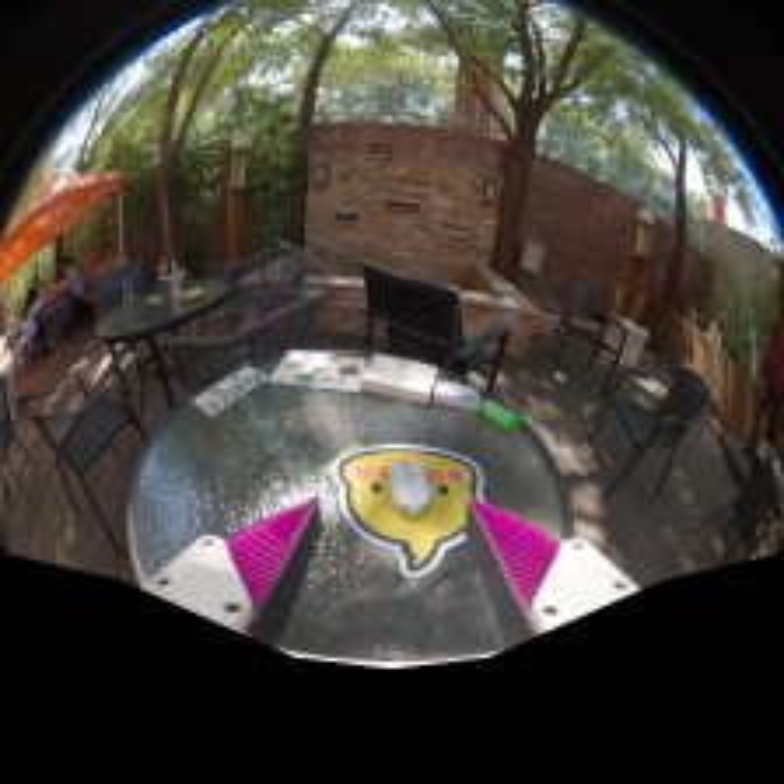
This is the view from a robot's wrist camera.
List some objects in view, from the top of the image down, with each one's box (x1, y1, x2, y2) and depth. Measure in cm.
1. lamp post: [224, 133, 252, 262]; 278.3 cm
2. black metal chair: [220, 248, 287, 329]; 202.5 cm
3. black metal chair: [364, 262, 511, 392]; 115.5 cm
4. black metal chair: [550, 280, 630, 396]; 327.9 cm
5. round glass table: [94, 280, 231, 410]; 99.0 cm
6. black metal chair: [168, 290, 322, 392]; 91.4 cm
7. white book: [360, 354, 406, 396]; 66.9 cm
8. white book: [396, 360, 438, 402]; 66.5 cm
9. round glass table: [126, 382, 574, 665]; 49.3 cm
10. white book: [434, 382, 480, 410]; 66.4 cm
11. yellow mouse pad: [332, 444, 483, 578]; 38.0 cm
12. white computer mouse: [388, 462, 430, 514]; 42.6 cm

